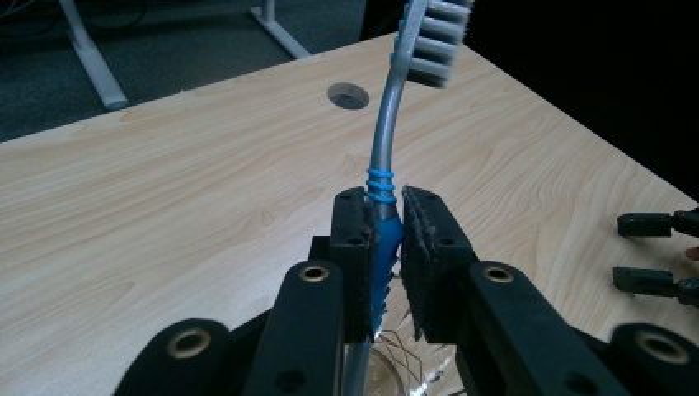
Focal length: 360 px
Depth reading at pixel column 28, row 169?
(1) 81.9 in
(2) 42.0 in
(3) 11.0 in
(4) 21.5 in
(3)
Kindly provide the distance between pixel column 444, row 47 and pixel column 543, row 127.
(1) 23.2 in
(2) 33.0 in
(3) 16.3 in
(3)
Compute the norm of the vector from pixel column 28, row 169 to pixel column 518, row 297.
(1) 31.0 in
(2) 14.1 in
(2)
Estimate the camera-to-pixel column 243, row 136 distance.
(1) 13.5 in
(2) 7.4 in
(1)
